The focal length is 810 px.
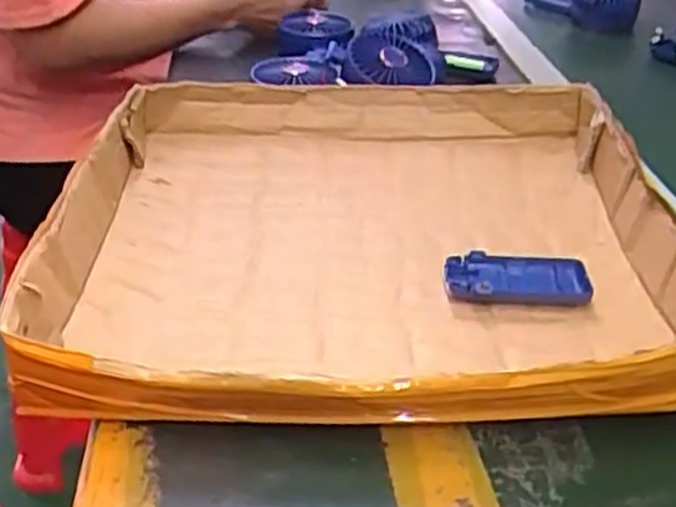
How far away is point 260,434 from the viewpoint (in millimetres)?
446

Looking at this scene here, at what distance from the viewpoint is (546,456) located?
434 mm

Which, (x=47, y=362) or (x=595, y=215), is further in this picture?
(x=595, y=215)

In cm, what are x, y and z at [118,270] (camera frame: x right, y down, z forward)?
(-15.2, 1.2, 56.2)

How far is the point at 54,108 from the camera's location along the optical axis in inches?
36.53

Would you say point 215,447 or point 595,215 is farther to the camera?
point 595,215

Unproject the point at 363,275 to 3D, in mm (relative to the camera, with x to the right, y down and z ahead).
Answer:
(18, 15, 565)

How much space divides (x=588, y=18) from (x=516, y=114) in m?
0.388

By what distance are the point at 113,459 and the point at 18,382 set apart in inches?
2.62

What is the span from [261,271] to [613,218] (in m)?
0.272

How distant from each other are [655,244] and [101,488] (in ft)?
1.257

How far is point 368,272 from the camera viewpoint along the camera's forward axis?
0.567 meters

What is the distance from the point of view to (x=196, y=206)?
0.626m

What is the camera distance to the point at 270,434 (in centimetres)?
44.7

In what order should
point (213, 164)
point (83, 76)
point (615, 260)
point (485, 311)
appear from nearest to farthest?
point (485, 311)
point (615, 260)
point (213, 164)
point (83, 76)

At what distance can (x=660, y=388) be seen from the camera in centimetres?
43.0

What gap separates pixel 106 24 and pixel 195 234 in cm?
36.5

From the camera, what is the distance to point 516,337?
0.503 metres

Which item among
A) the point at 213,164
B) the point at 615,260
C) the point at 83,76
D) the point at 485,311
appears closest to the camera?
the point at 485,311

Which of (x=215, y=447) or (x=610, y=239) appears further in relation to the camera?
(x=610, y=239)

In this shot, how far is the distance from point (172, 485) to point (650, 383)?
9.98 inches

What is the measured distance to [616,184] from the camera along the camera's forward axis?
61.8cm

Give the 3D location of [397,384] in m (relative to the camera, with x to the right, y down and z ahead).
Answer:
(0.030, 0.066, 0.408)
